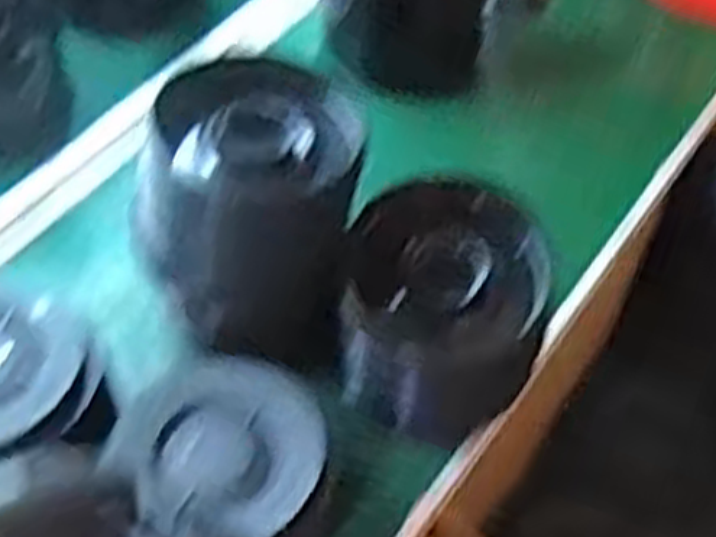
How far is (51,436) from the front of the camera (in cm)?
61.7

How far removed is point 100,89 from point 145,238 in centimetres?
26.3

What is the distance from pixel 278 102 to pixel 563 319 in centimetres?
25.5

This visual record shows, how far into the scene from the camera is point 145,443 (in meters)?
0.616

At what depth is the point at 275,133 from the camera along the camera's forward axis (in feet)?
2.151

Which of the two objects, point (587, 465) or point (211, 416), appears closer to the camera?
point (211, 416)

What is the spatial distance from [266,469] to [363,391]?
88 millimetres

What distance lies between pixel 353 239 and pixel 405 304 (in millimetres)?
49

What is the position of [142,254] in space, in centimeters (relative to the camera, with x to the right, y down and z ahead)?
(-12.7, -0.9, 67.4)

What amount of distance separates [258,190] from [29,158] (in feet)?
0.835

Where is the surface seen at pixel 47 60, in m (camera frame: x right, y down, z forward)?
(-0.227, -0.153, 0.830)

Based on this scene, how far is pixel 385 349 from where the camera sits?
673mm

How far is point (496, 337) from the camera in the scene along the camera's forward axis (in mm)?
671

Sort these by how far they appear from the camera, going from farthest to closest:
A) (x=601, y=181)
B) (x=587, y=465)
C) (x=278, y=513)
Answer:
(x=587, y=465), (x=601, y=181), (x=278, y=513)

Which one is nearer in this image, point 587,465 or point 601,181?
point 601,181

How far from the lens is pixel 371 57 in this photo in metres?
0.869

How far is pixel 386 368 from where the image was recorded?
0.673m

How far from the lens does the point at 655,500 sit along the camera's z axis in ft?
3.206

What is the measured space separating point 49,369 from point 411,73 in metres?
0.388

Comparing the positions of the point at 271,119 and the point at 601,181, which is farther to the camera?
the point at 601,181

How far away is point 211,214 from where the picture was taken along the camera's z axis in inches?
26.23

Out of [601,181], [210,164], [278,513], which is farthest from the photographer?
[601,181]

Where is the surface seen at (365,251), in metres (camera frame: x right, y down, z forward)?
(0.004, -0.010, 0.671)
